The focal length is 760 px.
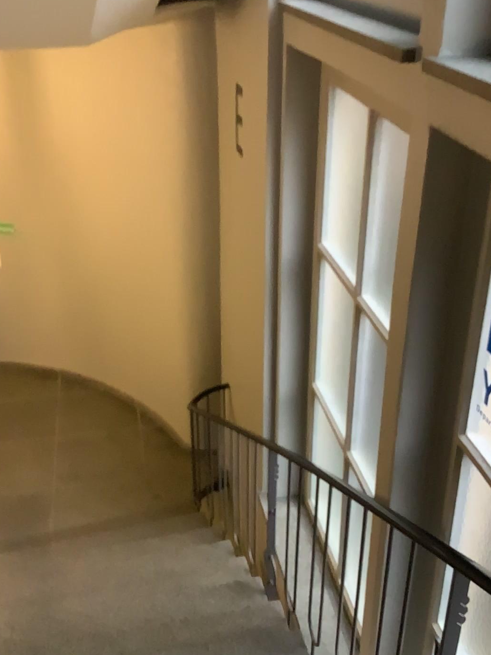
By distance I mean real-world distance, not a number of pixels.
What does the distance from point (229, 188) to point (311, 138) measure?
1.04 metres

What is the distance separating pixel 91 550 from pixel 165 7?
327 centimetres

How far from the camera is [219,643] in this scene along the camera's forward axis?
3.28 metres

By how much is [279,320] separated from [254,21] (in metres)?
1.60

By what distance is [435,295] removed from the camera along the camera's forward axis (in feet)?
7.59

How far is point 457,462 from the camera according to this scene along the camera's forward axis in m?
2.51

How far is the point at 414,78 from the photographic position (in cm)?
217

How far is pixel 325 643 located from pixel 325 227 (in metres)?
1.85

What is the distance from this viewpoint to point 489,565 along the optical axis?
2.53 metres

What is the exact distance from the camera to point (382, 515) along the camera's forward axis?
2253 mm

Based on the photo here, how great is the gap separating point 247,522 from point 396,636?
145 centimetres

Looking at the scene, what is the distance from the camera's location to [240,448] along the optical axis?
4.42 meters

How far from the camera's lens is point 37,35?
3.86 metres

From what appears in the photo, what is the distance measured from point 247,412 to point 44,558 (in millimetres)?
1549

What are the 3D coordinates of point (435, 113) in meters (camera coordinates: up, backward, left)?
(0.57, -2.04, -0.51)

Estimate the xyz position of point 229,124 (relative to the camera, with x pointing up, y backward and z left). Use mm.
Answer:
(1178, -4422, 92)

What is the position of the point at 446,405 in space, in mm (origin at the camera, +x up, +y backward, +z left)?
(-250, -2463, -646)

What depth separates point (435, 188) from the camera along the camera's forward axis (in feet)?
7.19
